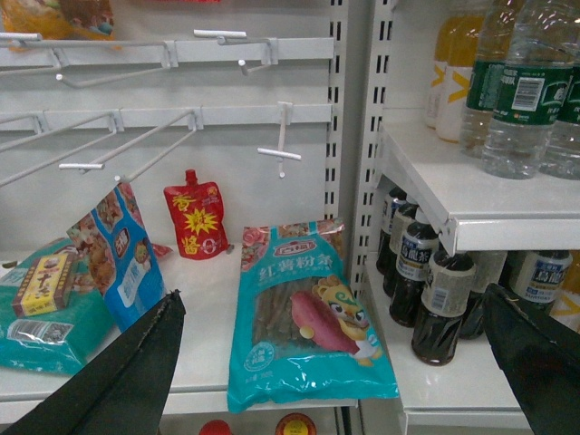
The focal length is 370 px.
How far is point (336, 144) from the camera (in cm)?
67.6
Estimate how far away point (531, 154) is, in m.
0.394
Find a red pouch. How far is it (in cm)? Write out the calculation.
Location: (194, 203)
Opposite edges: (173, 220), (222, 207)
Apparent span = sqrt((222 - 173)^2 + (220 - 207)^2) = 51 px
Real span: about 9.3 cm
Depth = focal length * real span / apparent span = 370 * 9.3 / 51 = 67.5 cm
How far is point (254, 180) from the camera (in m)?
0.691
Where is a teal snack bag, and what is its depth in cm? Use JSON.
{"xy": [55, 342], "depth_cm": 45.1}
